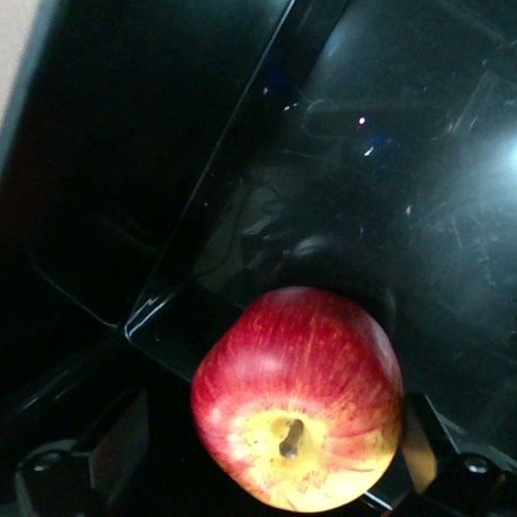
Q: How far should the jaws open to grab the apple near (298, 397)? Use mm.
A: 68
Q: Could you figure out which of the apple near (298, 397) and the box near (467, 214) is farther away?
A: box
